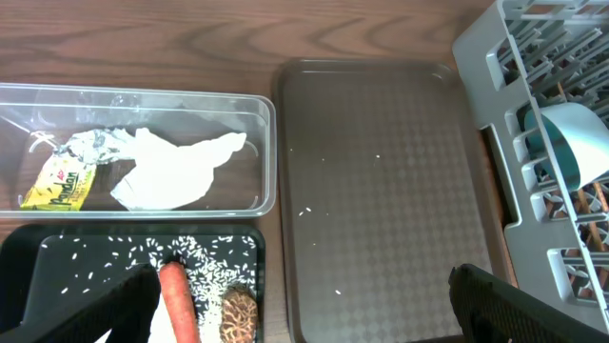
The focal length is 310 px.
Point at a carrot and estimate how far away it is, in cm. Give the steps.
Position in the image: (175, 300)
Edge pixels: (166, 307), (192, 300)
Span in the image = √((192 - 166)² + (307 - 300)²) = 27 px
True span ≈ 2.8 cm
Distance = focal length × true span / span in the image = 310 × 2.8 / 27 = 32.1 cm
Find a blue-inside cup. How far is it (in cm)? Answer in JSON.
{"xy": [570, 143], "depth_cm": 35.6}
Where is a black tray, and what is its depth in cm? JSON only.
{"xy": [242, 246], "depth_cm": 38.5}
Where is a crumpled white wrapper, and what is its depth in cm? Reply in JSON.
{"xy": [171, 167], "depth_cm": 37.9}
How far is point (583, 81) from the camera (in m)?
0.508
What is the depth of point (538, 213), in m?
0.395
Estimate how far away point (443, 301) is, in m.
0.401
